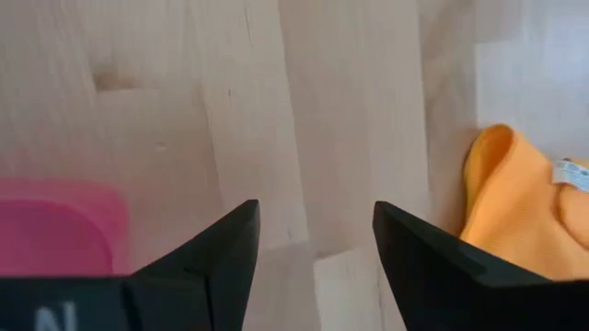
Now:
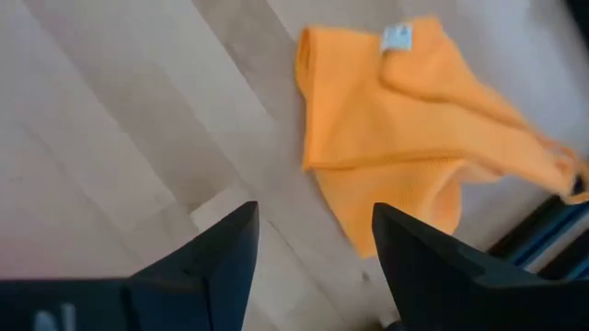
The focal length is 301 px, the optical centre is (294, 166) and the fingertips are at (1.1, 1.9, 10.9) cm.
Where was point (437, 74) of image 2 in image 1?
out of view
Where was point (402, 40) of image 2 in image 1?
[583, 181]
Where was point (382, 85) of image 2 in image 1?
[554, 217]
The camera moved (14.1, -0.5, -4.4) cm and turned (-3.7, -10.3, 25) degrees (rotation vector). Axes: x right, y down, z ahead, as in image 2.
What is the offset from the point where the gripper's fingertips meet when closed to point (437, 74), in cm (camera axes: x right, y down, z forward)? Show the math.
Match in image 1: out of view, so can't triangulate
Depth ≈ 21.0 cm
Right of the camera = (x − centre x) × depth ÷ focal length = (437 − 294) × 21.0 ÷ 301 = 10.0 cm
Down from the camera = (y − centre y) × depth ÷ focal length = (74 − 166) × 21.0 ÷ 301 = -6.4 cm
From the fingertips = (right, down, depth) − fingertips = (10.0, -6.4, 21.0) − (1.1, 1.9, 10.9) = (8.9, -8.3, 10.1) cm
Would the fingertips close on that exact spot? no
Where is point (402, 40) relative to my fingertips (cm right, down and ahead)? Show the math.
Match in image 1: (583, 181)
Lens distortion: small
With the camera's turn undone = (583, 181) rotated by (3.7, 10.3, -25) degrees = (682, -4)
Shift in x = 682 − 402 = 280 px
Pixels from centre = 682 − 294 = 388 px
Depth = (focal length × move right − pixels from centre × move ahead) ÷ shift = (301 × 14.1 − 388 × (-4.4)) ÷ 280 = (4244.1 − (-1707.2)) ÷ 280 = 5951.3 ÷ 280 = 21.3 cm
Right of the camera = (x − centre x) × depth ÷ focal length = (402 − 294) × 21.3 ÷ 301 = 7.6 cm
Down from the camera = (y − centre y) × depth ÷ focal length = (40 − 166) × 21.3 ÷ 301 = -8.9 cm
From the fingertips = (right, down, depth) − fingertips = (7.6, -8.9, 21.3) − (1.1, 1.9, 10.9) = (6.5, -10.8, 10.4) cm
Would the fingertips close on that exact spot? no
